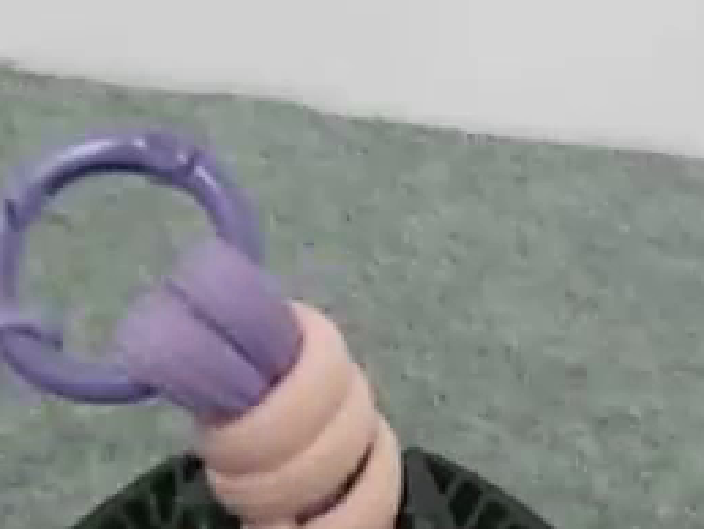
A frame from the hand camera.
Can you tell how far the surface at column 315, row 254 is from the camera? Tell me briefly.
I'd estimate 37.2 centimeters.
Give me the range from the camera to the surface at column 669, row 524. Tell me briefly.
Close to 31.2 centimeters.
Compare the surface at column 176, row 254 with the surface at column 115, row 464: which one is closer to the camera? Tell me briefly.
The surface at column 115, row 464 sits closer.
